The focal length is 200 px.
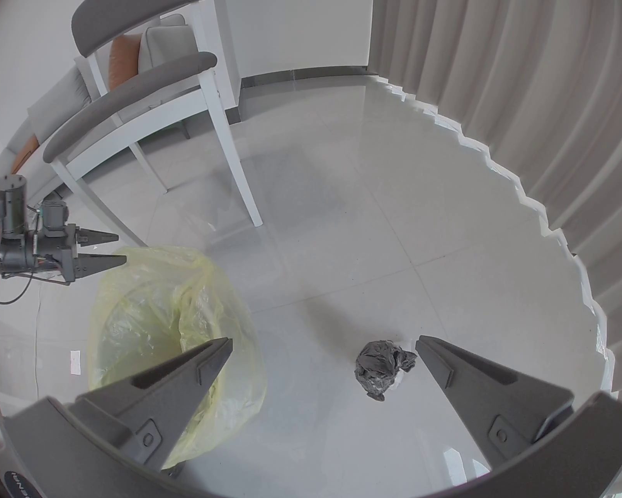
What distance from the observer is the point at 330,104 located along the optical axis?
1.045m

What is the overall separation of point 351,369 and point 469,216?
2.000 feet

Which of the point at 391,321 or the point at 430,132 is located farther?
the point at 430,132

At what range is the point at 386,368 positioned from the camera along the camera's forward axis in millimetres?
258

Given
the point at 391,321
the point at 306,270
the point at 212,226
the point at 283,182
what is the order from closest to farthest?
the point at 391,321 < the point at 306,270 < the point at 212,226 < the point at 283,182

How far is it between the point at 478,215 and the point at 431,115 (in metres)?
0.856

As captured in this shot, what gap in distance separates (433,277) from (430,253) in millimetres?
72

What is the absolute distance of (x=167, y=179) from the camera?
2.524 feet

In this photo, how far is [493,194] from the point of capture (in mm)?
612

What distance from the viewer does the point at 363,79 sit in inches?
53.54

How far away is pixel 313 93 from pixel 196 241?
4.159 feet

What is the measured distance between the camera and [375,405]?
342mm

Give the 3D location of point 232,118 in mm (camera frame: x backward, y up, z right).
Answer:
(-953, 719, -447)

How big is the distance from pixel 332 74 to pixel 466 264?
6.067 ft

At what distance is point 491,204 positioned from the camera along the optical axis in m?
0.584

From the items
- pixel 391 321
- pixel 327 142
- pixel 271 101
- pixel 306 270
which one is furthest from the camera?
pixel 271 101

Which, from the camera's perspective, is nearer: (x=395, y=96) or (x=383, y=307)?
(x=383, y=307)

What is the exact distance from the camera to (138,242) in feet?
1.456

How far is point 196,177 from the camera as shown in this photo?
2.461 ft

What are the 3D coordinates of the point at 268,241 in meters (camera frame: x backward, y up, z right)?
(-0.562, 0.020, -0.119)

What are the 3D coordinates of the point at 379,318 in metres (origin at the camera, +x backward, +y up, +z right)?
(-0.435, -0.161, 0.156)

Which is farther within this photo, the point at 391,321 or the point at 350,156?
the point at 350,156

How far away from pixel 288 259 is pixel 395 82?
1.606 m
